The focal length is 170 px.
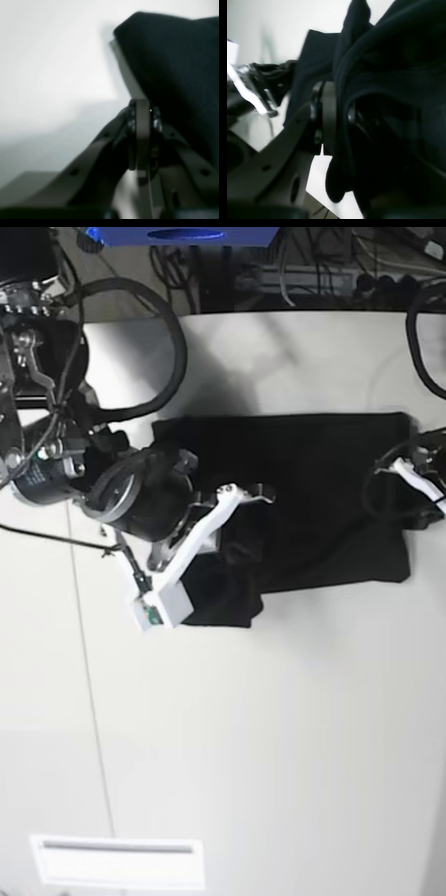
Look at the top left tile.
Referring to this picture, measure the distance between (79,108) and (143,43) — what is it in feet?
0.220

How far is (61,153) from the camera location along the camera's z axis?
0.117 metres

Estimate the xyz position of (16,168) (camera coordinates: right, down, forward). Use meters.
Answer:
(-0.057, 0.037, 0.115)

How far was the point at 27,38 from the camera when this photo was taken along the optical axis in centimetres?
12.8

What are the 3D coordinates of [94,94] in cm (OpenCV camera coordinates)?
(-1.0, -1.1, 12.5)

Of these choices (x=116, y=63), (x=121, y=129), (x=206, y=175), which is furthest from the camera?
(x=116, y=63)

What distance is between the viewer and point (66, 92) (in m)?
0.124

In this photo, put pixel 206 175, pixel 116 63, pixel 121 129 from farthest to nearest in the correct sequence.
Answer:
pixel 116 63 → pixel 121 129 → pixel 206 175

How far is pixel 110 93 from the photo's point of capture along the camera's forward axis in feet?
0.410

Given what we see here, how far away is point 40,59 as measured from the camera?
0.126m

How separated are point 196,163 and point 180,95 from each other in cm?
5.7

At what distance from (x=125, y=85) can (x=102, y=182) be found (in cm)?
7.1

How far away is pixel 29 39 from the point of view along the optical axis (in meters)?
0.128

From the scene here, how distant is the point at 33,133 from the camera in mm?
119

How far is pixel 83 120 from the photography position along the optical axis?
0.401ft

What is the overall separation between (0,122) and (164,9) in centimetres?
14.7

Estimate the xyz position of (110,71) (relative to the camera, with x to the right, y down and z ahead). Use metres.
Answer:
(0.001, -0.029, 0.127)

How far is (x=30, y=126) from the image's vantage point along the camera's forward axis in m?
0.120

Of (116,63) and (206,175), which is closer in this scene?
(206,175)

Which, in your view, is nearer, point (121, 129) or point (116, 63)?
point (121, 129)

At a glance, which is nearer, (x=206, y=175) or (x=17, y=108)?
(x=206, y=175)
